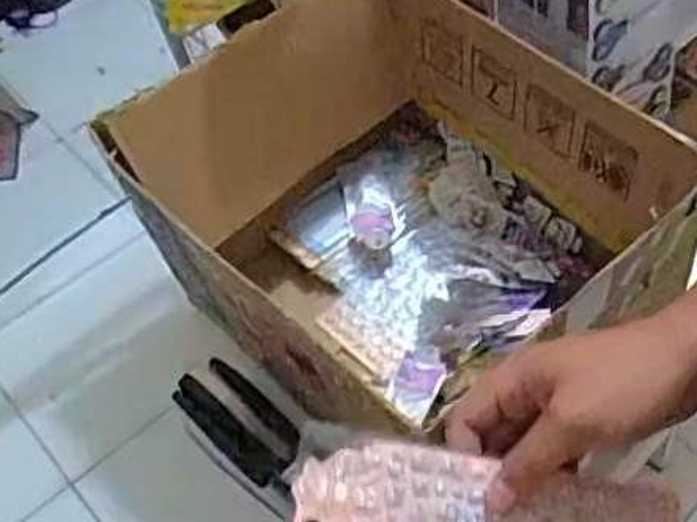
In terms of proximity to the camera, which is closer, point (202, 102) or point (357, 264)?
point (202, 102)

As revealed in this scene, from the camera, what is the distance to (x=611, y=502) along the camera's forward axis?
48.5cm

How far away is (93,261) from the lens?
71.10 inches

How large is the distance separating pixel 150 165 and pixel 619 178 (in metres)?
0.399

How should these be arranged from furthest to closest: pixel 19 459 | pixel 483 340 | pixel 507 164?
pixel 19 459
pixel 507 164
pixel 483 340

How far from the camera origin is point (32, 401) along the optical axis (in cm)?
171.3

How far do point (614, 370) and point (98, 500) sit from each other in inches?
51.70

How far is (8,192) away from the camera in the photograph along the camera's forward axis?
1968 mm

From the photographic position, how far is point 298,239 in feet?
2.964

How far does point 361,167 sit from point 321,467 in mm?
513

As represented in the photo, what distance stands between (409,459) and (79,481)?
126.8 centimetres

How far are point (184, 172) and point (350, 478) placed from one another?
41.9cm

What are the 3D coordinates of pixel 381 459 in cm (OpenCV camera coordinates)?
(1.9, 10.2, 46.1)

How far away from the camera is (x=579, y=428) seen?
1.406 feet

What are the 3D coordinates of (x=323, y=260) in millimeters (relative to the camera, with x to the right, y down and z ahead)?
(-22, -1, 896)

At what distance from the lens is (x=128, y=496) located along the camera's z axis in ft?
5.234

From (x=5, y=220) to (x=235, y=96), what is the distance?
4.378ft

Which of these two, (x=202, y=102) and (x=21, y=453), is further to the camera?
(x=21, y=453)

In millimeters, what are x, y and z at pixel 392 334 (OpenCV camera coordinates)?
(46, 71, 869)

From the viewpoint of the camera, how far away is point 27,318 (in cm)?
180.0

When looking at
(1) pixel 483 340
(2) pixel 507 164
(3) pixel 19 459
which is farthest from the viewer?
(3) pixel 19 459

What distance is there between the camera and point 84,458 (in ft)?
5.392

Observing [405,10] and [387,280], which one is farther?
[387,280]
